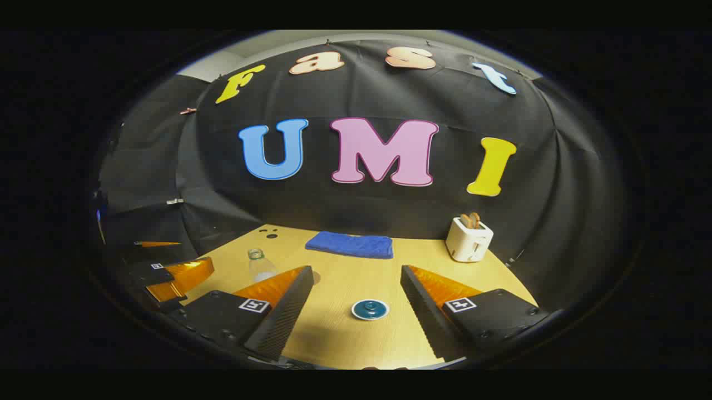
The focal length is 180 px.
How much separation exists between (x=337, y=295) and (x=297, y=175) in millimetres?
551

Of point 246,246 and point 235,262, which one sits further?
point 246,246

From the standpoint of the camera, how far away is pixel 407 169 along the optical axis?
647 mm

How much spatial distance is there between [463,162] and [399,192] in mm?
302

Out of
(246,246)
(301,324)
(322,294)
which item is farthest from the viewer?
(246,246)

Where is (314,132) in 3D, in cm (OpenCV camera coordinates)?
(-17.0, -32.3, 63.6)

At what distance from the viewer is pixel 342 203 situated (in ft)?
2.466

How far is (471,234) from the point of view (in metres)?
0.549

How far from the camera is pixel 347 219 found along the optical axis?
0.784m

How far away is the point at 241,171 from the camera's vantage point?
28.71 inches

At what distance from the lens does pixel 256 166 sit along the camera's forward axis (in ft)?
2.308

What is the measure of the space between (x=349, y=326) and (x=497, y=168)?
32.59 inches

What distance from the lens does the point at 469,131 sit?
1.772 feet

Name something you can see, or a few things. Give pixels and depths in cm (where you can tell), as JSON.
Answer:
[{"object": "bottle", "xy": [260, 265]}, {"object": "teal teacup lid", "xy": [370, 309], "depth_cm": 37.5}]

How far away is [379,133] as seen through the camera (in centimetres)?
60.9

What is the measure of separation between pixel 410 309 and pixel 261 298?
451mm

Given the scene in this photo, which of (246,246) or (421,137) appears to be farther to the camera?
(246,246)

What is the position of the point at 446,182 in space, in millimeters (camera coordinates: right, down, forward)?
(357, -100, 644)
